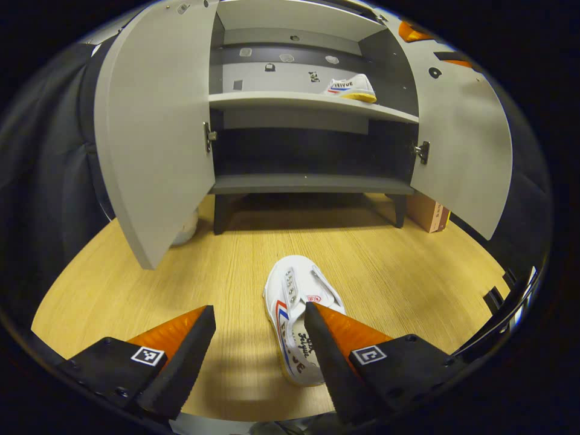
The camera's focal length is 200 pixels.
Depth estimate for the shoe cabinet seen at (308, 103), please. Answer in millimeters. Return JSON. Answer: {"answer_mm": 372}
